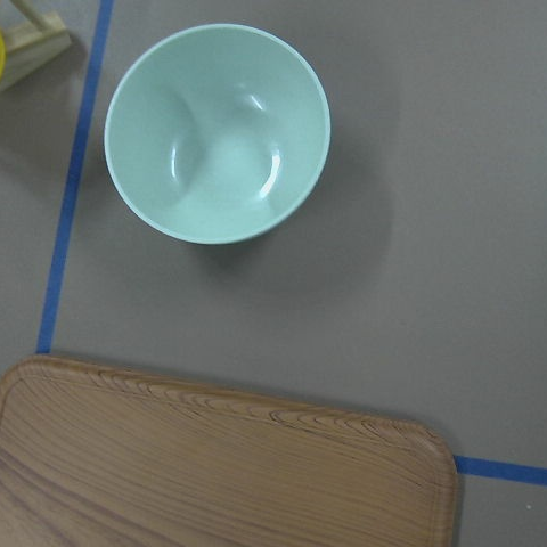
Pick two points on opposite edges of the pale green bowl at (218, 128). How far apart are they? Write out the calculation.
Actual size: about 13.5 cm
Opposite edges: (105, 133), (329, 133)
Apparent size = 329 - 105 = 224 px
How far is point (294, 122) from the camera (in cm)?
34.0
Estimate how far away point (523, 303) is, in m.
0.335
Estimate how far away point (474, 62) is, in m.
0.365
